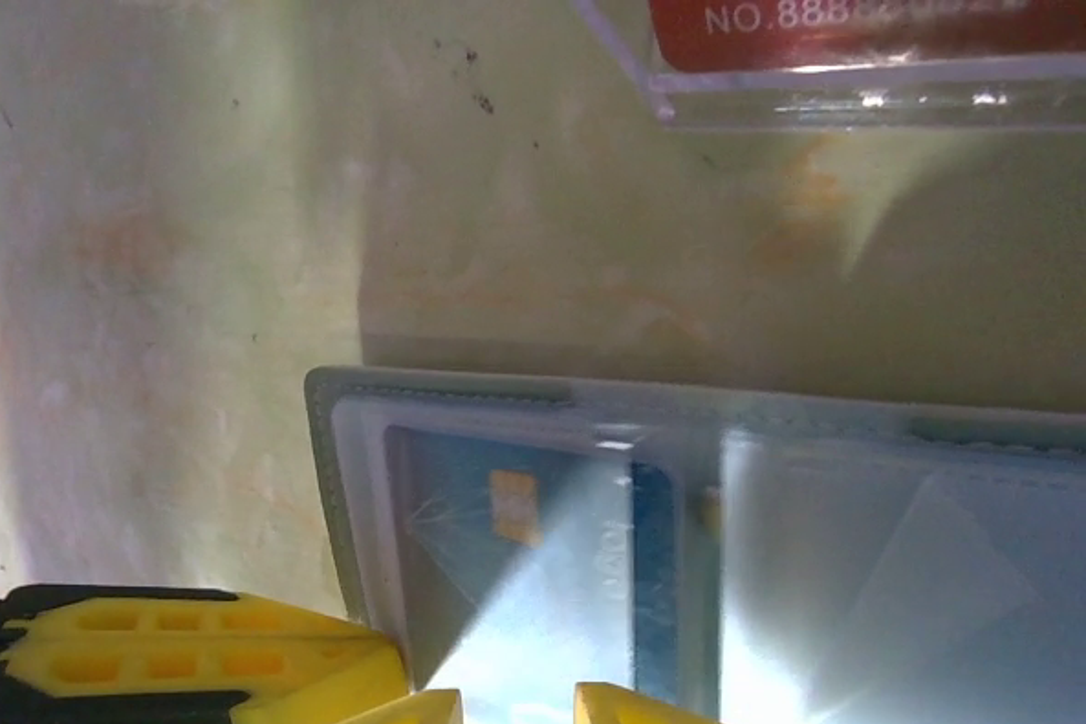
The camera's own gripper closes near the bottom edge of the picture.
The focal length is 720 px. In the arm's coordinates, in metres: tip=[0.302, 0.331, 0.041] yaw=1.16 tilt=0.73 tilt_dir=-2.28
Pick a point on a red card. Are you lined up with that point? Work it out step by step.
Red card: at (867, 37)
Where the gripper would land if lowered straight down: (595, 662)
Error right in the picture ≈ 0.032 m
Error up in the picture ≈ 0.077 m
Picture right, in the arm's axes = (cos(yaw), sin(yaw)) = (cos(1.16), sin(1.16)) = (0.399, 0.917)
Picture up, in the arm's axes = (-sin(yaw), cos(yaw)) = (-0.917, 0.399)
Move = error right × picture right + error up × picture up = 0.032 × (0.399, 0.917) + 0.077 × (-0.917, 0.399) = (-0.058, 0.060) m
Target = tip + move = (0.302, 0.331) + (-0.058, 0.060) = (0.244, 0.391) m
Distance to move = √((-0.058)² + 0.060²) = 0.083 m
Lined up (within 0.02 m)? 0.083 ≥ 0.02, so no
